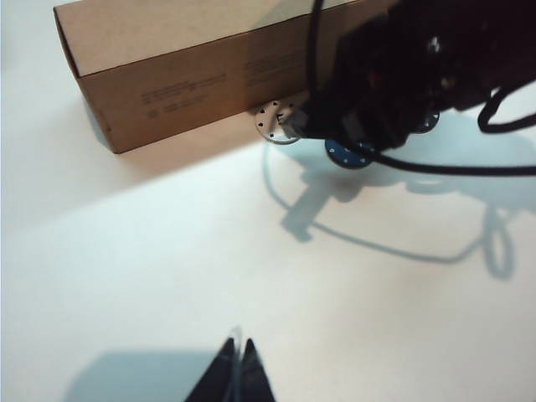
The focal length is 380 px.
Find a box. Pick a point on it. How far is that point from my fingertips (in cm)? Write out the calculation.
Where the fingertips would meet: pixel (237, 354), depth ~ 9.5 cm
Box: pixel (162, 69), depth ~ 21.7 cm
Ahead = object depth - fingertip depth = 21.7 - 9.5 = 12.2 cm
Right of the fingertips ~ -5.5 cm
Down from the fingertips ~ -11.4 cm
Straight-line distance = sqrt(ahead**2 + right**2 + down**2) = sqrt(12.2**2 + (-5.5)**2 + (-11.4)**2) = 17.6 cm
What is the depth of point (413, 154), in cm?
27.5
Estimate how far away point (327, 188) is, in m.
0.256
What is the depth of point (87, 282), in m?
0.215
